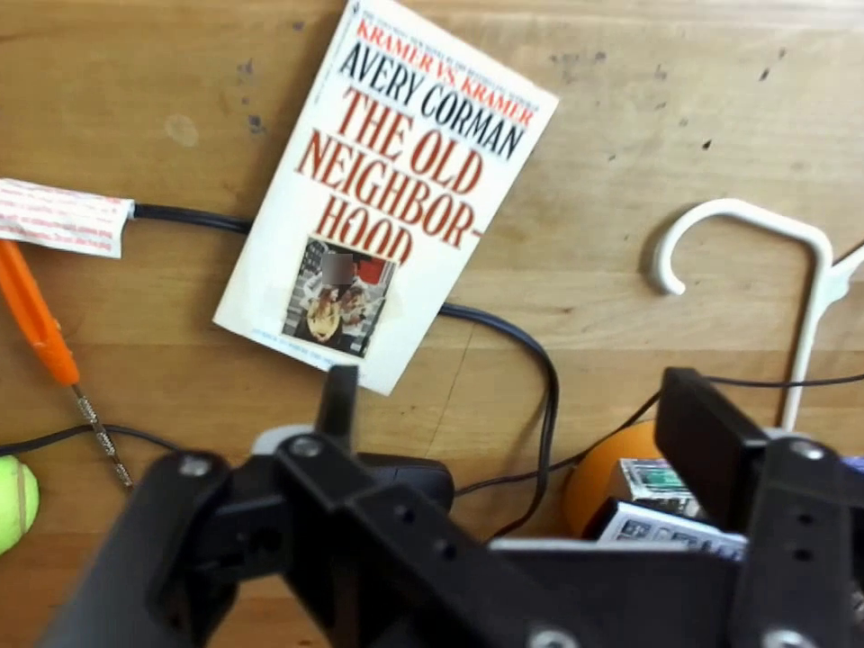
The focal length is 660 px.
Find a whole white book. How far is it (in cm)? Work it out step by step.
Position in the image: (392, 193)
Edges: (317, 366), (458, 39)
Apparent size = sqrt((458 - 317)**2 + (366 - 39)**2) = 356 px
Physical size ~ 18.1 cm
Distance = focal length * physical size / apparent size = 660 * 18.1 / 356 = 33.6 cm
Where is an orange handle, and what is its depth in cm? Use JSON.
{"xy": [32, 310], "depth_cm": 33.0}
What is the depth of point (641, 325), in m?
0.396
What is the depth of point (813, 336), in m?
0.402
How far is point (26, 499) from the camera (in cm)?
38.7
